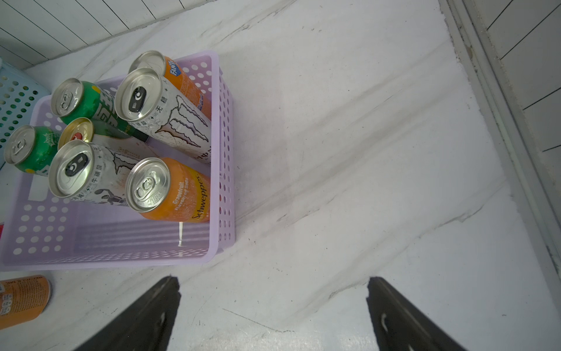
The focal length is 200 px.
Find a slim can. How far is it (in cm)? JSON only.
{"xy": [150, 104], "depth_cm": 18.5}
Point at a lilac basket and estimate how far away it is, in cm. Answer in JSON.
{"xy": [59, 234], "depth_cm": 33.1}
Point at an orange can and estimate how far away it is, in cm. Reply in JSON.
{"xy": [166, 189], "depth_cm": 19.7}
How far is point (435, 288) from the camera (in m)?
0.222
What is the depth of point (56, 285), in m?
0.335
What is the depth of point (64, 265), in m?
0.244
